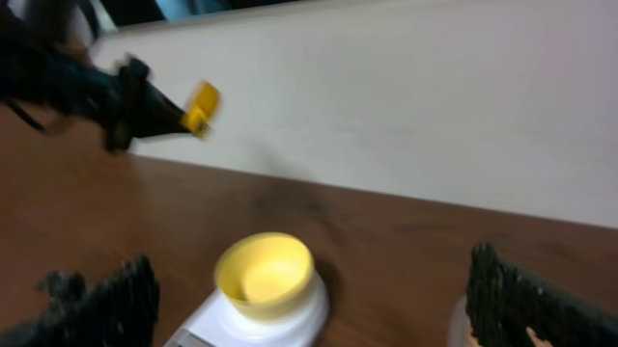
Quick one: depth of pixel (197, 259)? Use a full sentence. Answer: The range from the camera to pixel (197, 259) is 55.4 centimeters.
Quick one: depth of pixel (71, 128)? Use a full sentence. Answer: The range from the camera to pixel (71, 128) is 100.8 centimeters.
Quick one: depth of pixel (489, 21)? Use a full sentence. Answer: The range from the camera to pixel (489, 21) is 45.6 centimeters.
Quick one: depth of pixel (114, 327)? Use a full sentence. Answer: The range from the camera to pixel (114, 327) is 7.7 centimeters.
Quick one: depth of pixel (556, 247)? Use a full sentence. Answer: The range from the camera to pixel (556, 247) is 45.3 centimeters.
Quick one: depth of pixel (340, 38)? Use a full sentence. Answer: The range from the camera to pixel (340, 38) is 56.6 centimeters.
